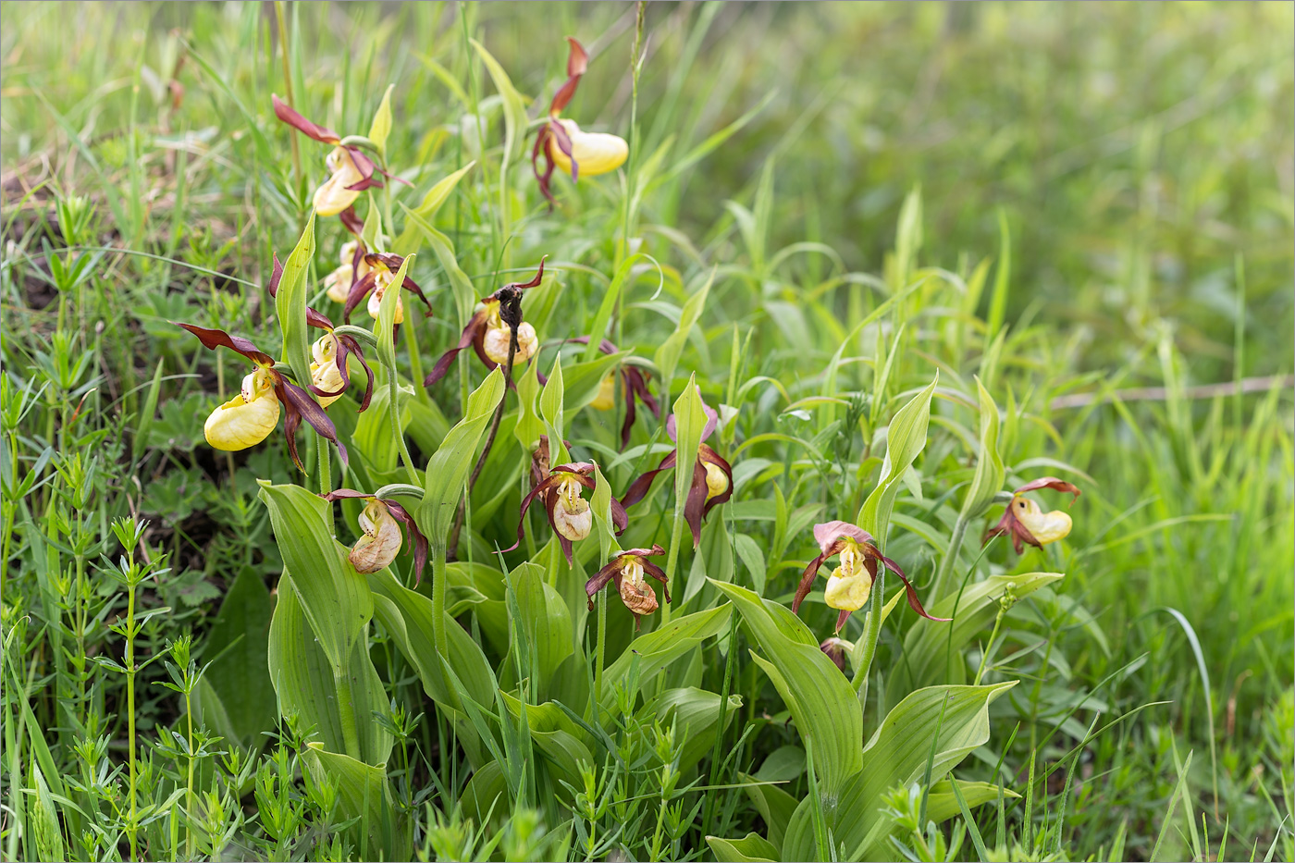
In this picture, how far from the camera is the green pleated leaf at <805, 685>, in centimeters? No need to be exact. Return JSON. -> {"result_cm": 53}
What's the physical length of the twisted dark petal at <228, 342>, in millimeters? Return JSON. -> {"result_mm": 46}
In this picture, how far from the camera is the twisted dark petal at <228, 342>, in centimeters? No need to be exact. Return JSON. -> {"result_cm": 50}
